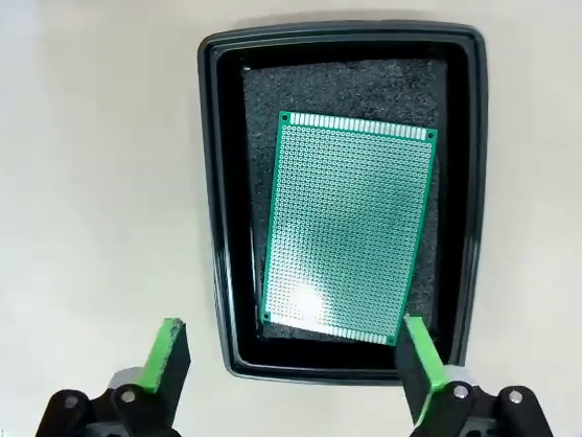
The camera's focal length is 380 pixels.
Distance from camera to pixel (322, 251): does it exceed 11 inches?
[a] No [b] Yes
a
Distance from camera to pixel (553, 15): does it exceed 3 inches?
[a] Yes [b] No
a
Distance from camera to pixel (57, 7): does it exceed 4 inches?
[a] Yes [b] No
a
